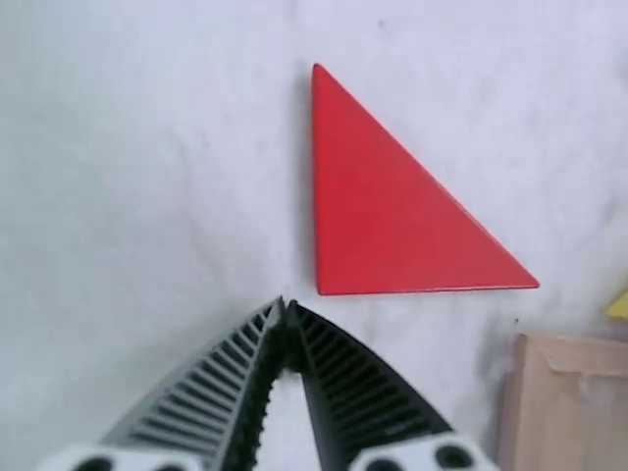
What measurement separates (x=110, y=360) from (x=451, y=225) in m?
0.10

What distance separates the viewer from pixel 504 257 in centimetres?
13.0

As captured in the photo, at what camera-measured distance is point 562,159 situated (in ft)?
0.46

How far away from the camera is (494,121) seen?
0.457ft

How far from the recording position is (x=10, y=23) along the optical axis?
0.415 feet

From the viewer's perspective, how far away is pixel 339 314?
0.13 metres

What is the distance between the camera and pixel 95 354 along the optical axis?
4.97 inches

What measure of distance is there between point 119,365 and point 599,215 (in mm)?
154

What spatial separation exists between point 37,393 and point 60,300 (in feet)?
0.09

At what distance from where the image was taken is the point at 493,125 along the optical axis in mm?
139

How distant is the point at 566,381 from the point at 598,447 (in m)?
0.03

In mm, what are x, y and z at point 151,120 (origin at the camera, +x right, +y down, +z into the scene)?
(-47, -34, 129)

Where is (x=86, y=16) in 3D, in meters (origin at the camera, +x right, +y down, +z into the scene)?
(-0.066, -0.064, 0.129)

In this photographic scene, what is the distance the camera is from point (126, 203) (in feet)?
0.42

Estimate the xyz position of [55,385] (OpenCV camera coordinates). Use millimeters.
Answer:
(-73, 42, 125)

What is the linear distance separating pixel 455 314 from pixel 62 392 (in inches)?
4.60

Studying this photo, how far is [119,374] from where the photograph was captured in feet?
0.42
